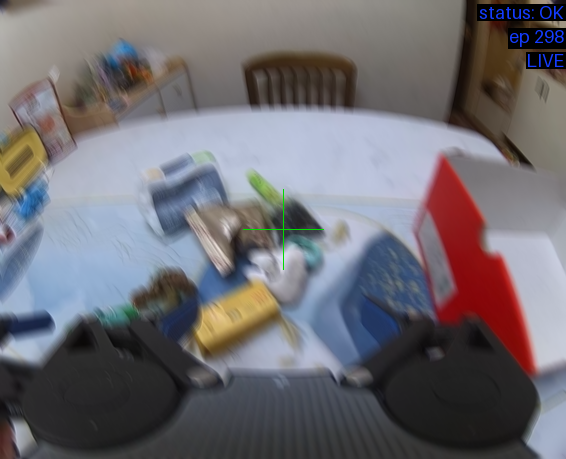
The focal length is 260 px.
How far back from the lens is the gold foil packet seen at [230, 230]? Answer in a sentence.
Judging by eye, the gold foil packet seen at [230, 230] is 25 cm from the camera.
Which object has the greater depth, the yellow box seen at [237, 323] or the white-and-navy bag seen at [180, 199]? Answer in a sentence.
When the yellow box seen at [237, 323] and the white-and-navy bag seen at [180, 199] are compared by camera distance, the farther is the white-and-navy bag.
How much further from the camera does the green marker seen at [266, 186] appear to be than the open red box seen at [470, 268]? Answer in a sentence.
Seen from the camera, the green marker seen at [266, 186] lies further off than the open red box seen at [470, 268] by about 17 cm.
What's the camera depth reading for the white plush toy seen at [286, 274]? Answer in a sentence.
The white plush toy seen at [286, 274] sits 23 cm from the camera.
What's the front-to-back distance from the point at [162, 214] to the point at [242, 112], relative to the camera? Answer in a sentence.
From the viewpoint, the point at [242, 112] is farther than the point at [162, 214] by approximately 25 cm.
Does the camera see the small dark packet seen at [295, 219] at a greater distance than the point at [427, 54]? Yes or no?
No
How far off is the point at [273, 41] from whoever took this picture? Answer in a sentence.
The point at [273, 41] has a depth from the camera of 91 cm.
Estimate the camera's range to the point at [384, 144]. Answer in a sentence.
The range from the camera to the point at [384, 144] is 42 cm.
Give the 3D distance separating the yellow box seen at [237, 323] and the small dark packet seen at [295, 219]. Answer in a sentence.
The segment joining the yellow box seen at [237, 323] and the small dark packet seen at [295, 219] has a length of 13 cm.
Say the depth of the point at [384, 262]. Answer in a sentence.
In camera coordinates, the point at [384, 262] has a depth of 27 cm.
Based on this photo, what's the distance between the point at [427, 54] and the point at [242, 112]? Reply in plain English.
Straight-line distance, the point at [427, 54] to the point at [242, 112]: 98 cm.
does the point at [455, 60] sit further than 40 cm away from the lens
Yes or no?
Yes
